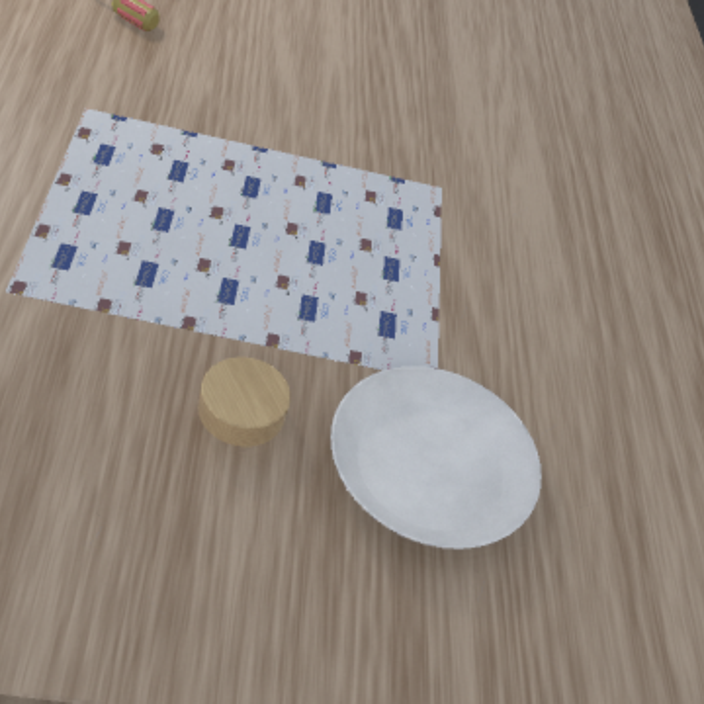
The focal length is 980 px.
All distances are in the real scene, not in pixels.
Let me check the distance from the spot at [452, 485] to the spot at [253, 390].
0.139 metres
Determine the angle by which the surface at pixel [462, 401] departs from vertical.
58°
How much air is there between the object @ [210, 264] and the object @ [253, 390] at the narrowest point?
0.030 metres
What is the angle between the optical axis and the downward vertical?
42°
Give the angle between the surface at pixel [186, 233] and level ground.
0°
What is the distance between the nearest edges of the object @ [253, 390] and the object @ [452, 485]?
0.029 metres
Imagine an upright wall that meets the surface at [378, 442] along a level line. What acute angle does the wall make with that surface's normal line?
0°
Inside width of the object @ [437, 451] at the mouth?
0.133 metres
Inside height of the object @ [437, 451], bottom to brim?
0.015 metres
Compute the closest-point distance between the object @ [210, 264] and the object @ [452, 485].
0.015 metres
